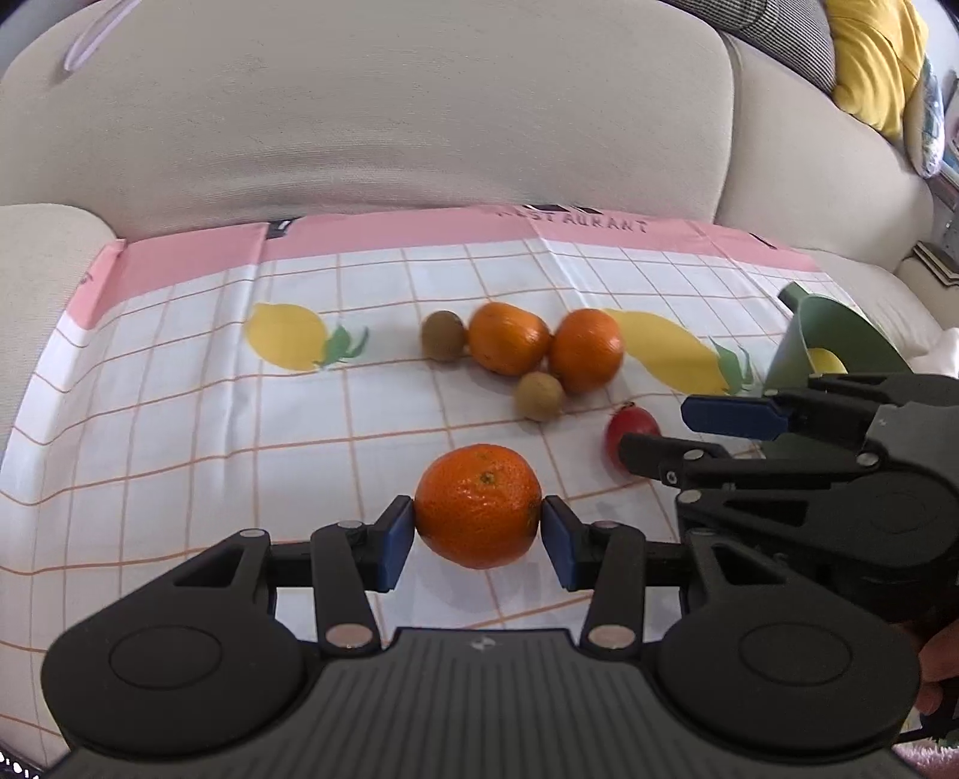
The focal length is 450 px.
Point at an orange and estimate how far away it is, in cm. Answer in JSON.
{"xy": [478, 498], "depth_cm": 13.7}
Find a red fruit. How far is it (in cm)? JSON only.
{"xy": [630, 417], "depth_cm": 22.7}
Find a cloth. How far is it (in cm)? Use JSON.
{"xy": [157, 436], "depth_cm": 20.5}
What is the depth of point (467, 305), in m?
0.294
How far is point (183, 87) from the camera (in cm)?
27.5
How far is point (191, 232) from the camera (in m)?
0.350
